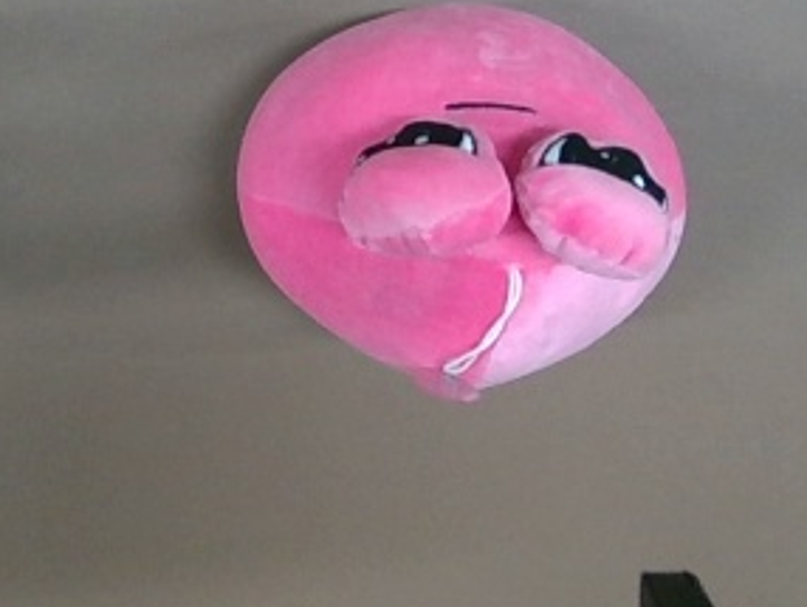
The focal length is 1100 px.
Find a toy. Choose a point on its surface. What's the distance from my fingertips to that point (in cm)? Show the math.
Where the fingertips would meet: at (318, 594), depth ≈ 16.4 cm
Toy: at (461, 190), depth ≈ 33.8 cm
Forward = object depth - fingertip depth = 33.8 - 16.4 = 17.4 cm
Right of the fingertips ≈ 3.3 cm
Down from the fingertips ≈ -6.2 cm
Straight-line distance = sqrt(forward^2 + right^2 + down^2) = sqrt(17.4^2 + 3.3^2 + (-6.2)^2) = 18.8 cm
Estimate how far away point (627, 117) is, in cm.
43.2
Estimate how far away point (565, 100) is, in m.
0.412
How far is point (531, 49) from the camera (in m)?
0.425
